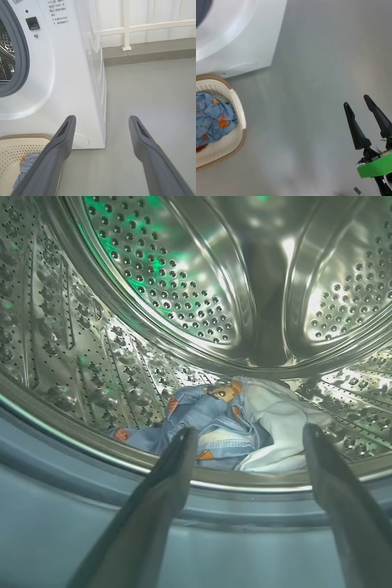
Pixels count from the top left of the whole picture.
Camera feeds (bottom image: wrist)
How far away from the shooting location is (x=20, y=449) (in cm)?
17.1

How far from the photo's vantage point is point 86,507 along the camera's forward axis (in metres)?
0.168

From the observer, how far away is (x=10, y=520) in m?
0.146

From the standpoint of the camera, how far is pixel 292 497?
0.170 m

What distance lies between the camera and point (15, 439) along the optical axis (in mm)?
172

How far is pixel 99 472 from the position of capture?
185 millimetres

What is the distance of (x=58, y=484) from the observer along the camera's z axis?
0.564ft

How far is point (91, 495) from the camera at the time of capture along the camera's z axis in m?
0.174
